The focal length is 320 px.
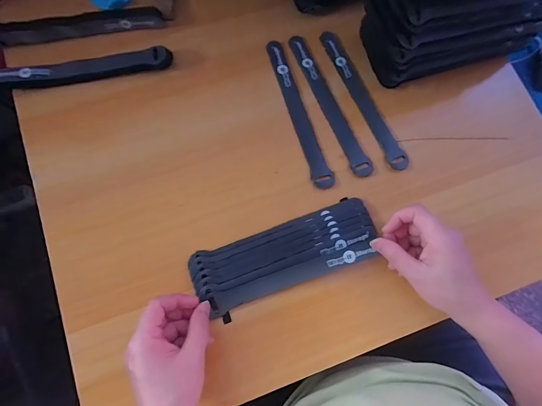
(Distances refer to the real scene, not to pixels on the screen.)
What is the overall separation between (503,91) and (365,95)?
0.608ft

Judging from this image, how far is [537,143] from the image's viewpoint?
1.264ft

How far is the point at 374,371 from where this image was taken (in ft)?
1.112

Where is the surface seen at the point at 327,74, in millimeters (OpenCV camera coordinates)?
(73, -165, 409)

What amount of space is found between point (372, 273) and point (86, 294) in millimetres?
300

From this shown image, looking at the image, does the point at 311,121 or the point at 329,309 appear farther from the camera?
the point at 311,121

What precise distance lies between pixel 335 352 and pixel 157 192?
26.8 cm

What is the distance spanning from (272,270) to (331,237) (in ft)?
0.242

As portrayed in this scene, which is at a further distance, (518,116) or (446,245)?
(518,116)

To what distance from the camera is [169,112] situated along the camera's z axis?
407mm

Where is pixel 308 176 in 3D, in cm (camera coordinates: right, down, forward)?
(4.5, -3.0, 37.0)

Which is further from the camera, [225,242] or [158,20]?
[158,20]

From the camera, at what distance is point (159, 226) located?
37.8 cm

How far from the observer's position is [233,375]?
1.061 feet

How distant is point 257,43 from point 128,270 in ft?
1.060

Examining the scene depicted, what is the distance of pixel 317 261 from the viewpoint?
34.1cm

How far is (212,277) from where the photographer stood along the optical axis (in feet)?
1.104

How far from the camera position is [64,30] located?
1.414 feet

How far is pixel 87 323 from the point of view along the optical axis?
0.340m

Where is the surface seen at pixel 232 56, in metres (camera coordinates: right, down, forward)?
(-0.049, -0.192, 0.425)

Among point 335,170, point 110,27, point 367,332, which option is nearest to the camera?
point 367,332

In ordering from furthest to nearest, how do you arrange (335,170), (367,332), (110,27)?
(110,27) → (335,170) → (367,332)

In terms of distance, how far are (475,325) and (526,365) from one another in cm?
5.2
